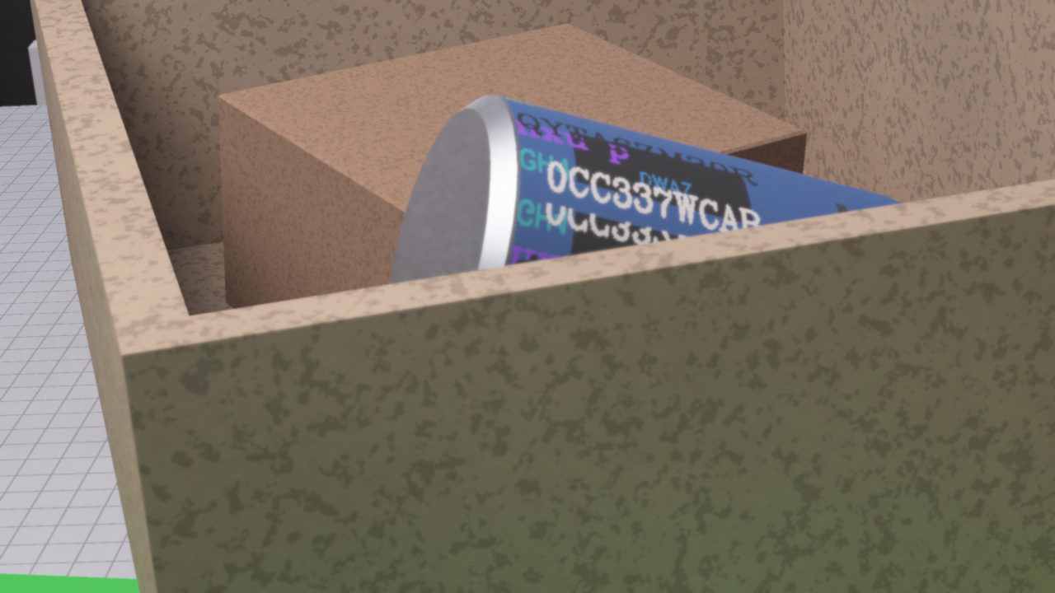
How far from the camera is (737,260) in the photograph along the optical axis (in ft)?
1.299

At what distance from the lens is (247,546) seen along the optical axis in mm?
388

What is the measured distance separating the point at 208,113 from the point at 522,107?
33.3cm

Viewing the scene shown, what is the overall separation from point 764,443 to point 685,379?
2.4 centimetres

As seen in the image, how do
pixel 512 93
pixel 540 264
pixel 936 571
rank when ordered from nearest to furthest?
pixel 540 264, pixel 936 571, pixel 512 93

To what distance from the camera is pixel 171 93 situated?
0.747 metres

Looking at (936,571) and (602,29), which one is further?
(602,29)

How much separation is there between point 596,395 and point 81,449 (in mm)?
266

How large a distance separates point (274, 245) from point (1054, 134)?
0.234 metres

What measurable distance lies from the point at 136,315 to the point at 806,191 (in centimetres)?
15.8

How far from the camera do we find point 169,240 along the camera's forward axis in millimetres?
766

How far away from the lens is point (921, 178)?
0.703 m

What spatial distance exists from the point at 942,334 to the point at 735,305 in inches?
1.84

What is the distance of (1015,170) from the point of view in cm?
63.5

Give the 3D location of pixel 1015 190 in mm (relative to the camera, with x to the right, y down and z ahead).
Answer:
(101, -22, 420)

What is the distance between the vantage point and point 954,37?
66.2 cm

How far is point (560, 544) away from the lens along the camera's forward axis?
1.335 feet

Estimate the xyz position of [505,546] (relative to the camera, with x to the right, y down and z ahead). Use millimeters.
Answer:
(-4, 50, 404)

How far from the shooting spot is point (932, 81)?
683 mm

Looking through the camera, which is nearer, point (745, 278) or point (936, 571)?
point (745, 278)

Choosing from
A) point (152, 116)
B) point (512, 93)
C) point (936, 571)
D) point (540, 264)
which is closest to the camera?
point (540, 264)

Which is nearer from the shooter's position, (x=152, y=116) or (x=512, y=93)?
(x=512, y=93)

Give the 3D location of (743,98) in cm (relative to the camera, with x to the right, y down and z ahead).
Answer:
(8.6, -7.9, 81.1)
